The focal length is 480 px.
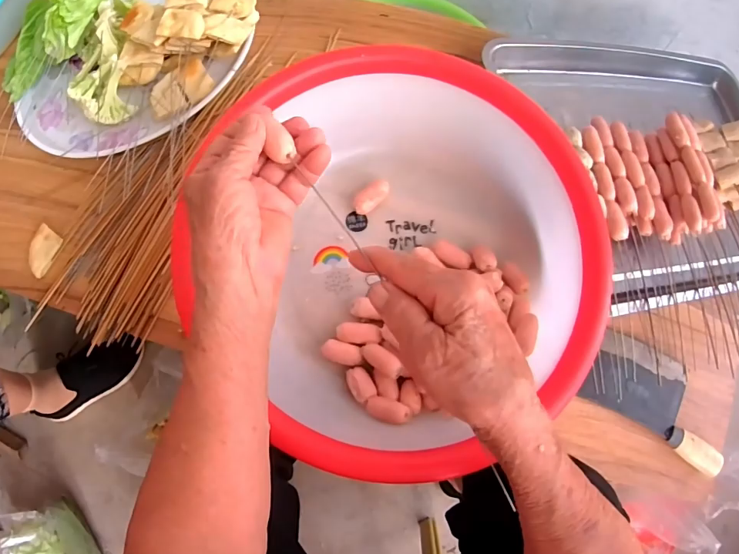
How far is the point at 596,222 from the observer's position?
0.38 m

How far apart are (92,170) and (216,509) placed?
1.465 ft

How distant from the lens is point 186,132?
479mm

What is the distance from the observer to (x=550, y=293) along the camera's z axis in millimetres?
429

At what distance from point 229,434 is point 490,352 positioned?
15.0 cm

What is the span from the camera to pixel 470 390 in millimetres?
227

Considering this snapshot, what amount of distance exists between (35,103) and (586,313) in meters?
0.70

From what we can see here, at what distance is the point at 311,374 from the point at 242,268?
0.20 m

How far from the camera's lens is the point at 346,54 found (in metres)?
0.40

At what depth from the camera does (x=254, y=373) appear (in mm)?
269

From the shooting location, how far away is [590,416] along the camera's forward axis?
46.2 cm

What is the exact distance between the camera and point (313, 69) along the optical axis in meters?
0.40

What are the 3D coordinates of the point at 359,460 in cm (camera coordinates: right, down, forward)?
(-0.4, 13.7, 33.9)

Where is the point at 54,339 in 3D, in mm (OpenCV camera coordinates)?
(-615, 116, 777)

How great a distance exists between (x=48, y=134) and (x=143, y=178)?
176 mm

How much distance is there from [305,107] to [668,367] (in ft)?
1.67

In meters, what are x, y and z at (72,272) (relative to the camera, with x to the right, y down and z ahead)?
(-0.336, -0.012, 0.467)

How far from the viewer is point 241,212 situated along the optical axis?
26.9 centimetres
